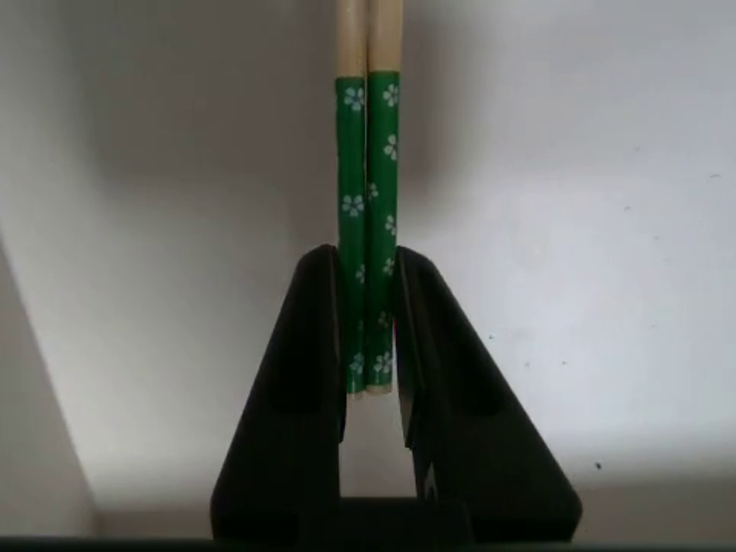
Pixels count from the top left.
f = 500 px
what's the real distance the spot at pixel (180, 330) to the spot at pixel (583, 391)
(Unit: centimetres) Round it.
15 cm

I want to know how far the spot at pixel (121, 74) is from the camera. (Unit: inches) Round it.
Estimated at 6 in.

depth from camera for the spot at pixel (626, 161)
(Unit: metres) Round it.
It's roughly 0.16 m from the lens.

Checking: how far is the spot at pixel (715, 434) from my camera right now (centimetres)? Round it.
Depth: 20 cm.

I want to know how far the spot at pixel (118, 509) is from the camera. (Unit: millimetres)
It's about 198 mm away.

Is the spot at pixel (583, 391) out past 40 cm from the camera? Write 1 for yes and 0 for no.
0

